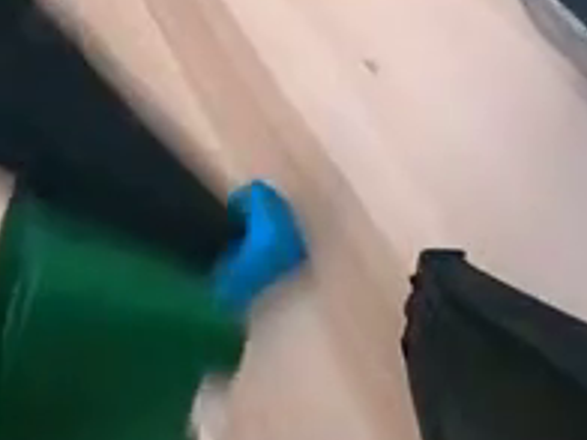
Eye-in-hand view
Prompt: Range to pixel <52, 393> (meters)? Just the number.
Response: 0.093

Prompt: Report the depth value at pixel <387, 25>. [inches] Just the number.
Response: 11.8

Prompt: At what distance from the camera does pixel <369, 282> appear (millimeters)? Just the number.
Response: 272

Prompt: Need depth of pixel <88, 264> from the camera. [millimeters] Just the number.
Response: 94

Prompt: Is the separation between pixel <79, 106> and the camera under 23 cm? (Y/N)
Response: Y

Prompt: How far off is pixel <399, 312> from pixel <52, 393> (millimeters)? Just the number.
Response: 178

